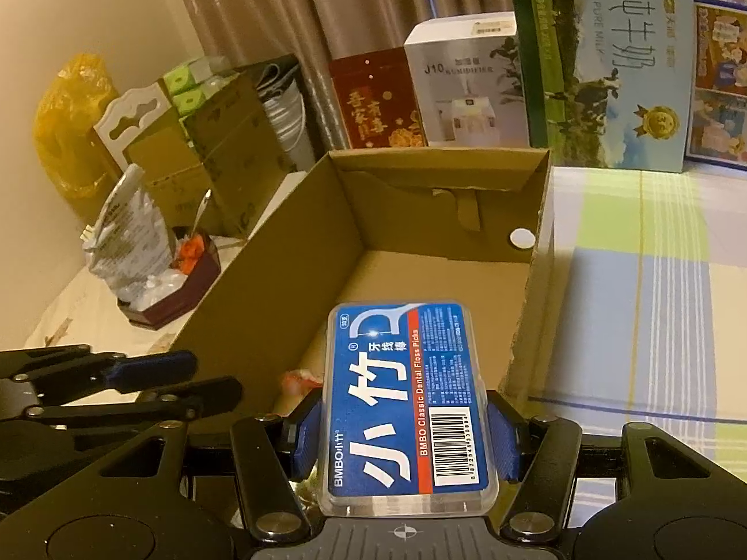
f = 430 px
Prompt: Sweeping upward from the bottom border of the picture, would the blue label at x=404, y=418 be reached after the red packet at x=375, y=93?
Response: no

Prompt: If the camera's view of one object were obstructed by the other after lining them up, which would be getting obstructed, the blue label at x=404, y=418 or the red packet at x=375, y=93?
Response: the red packet

Prompt: Suppose the blue label at x=404, y=418 and the red packet at x=375, y=93 were aligned directly in front of the lens, one behind the other. Which would hide the other, the blue label at x=404, y=418 or the red packet at x=375, y=93?
Response: the blue label

